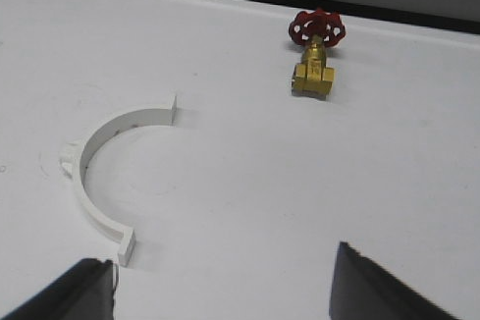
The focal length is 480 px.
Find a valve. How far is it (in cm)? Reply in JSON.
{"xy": [317, 30], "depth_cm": 45.6}
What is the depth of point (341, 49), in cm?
48.5
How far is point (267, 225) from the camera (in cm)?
36.6
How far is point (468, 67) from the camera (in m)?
0.484
